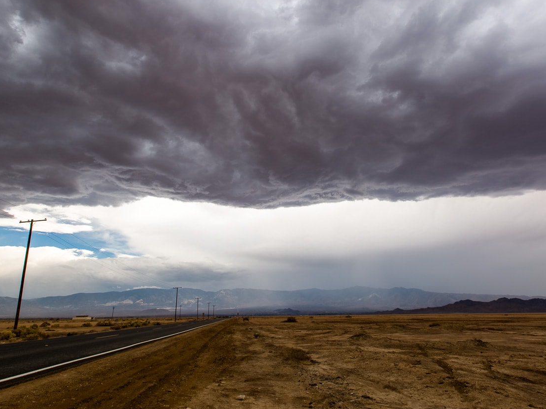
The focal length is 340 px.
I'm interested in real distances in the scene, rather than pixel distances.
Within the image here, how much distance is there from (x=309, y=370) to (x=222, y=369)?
329 cm

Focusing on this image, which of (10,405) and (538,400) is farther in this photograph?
(538,400)

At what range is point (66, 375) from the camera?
10.7m

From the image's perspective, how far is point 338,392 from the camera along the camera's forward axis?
9149mm

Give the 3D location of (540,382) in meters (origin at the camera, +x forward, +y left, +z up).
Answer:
(10.61, -7.79, -5.30)

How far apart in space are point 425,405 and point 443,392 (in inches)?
59.4

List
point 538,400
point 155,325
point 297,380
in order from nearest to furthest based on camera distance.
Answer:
point 538,400 < point 297,380 < point 155,325

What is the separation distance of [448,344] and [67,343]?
76.4ft

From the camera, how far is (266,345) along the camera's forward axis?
838 inches

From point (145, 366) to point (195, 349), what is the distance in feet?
21.4

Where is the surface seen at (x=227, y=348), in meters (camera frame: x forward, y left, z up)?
(20.12, 2.75, -8.63)

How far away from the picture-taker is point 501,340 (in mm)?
22025

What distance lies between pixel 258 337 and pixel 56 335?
70.0 ft

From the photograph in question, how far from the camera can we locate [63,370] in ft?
38.3

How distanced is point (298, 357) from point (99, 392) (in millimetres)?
9223

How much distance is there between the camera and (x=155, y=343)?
2222cm

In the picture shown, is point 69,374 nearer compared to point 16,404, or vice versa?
point 16,404

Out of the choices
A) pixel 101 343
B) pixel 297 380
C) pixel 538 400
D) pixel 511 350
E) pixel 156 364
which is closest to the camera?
pixel 538 400

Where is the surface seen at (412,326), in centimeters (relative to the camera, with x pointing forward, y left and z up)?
(3461, -1353, -1222)

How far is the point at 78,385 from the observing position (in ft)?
30.6

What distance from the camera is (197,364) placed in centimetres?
1396

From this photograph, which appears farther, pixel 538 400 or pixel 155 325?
pixel 155 325

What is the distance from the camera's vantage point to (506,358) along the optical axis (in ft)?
48.0
